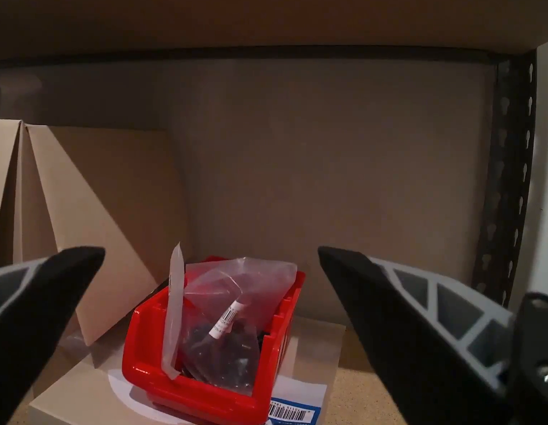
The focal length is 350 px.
The range from the camera to pixel column 196, row 223 is 52.4 centimetres.
The z-distance from the camera to pixel column 107, row 21 is 29.6 centimetres.
Of pixel column 515, row 11 and pixel column 222, row 101, the camera is farther from pixel column 222, row 101.
The distance from the camera to the bin seen at column 202, row 394 is 22.5 centimetres.
The photo places pixel column 255, row 225 at a depth of 50.9 centimetres.
The range from the camera to pixel column 139, row 405 is 25.3 centimetres.
Pixel column 515, row 67 is at a depth of 39.3 centimetres.
